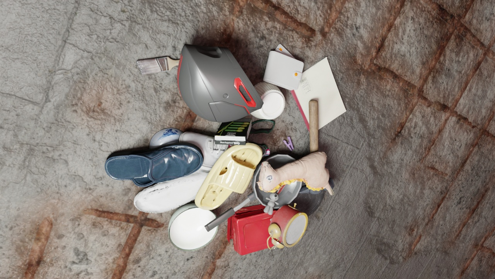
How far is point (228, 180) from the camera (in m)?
0.93
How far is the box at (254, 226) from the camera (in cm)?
117.2
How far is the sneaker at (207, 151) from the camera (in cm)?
100.4
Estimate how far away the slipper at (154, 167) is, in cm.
93.4
